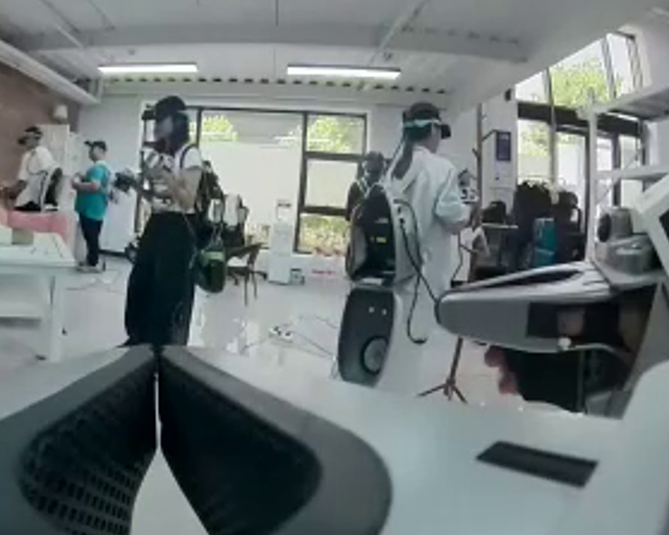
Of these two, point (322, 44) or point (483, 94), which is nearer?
point (322, 44)

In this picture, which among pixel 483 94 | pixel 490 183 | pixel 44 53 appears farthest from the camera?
pixel 490 183

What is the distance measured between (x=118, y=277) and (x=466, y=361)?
348.0cm

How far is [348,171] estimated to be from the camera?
4.88 meters

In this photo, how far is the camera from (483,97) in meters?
4.65

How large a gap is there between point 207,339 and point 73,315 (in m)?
1.10

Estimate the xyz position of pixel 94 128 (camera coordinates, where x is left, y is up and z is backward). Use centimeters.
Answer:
(305.8, 180.1, -379.6)

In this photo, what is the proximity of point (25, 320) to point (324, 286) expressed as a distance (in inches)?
148.17

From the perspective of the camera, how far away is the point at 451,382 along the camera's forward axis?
2.26 m

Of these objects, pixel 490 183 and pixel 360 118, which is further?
pixel 490 183

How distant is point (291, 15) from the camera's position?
284.8 cm

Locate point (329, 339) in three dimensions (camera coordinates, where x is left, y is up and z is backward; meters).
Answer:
(0.027, -0.608, -3.297)

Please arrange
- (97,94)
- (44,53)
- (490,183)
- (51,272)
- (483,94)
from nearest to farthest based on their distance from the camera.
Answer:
(51,272), (44,53), (97,94), (483,94), (490,183)

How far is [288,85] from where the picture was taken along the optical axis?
4454 millimetres

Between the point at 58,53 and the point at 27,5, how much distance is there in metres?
1.01

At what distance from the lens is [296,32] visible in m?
3.02

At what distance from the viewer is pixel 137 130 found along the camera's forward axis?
3948mm

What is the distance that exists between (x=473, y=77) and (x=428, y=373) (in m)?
3.67

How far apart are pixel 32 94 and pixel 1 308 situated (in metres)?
3.75

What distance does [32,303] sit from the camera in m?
1.13

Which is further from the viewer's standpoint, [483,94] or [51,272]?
[483,94]

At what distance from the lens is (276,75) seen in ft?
14.12

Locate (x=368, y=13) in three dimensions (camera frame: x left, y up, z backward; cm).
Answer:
(-48.0, 215.8, -289.3)
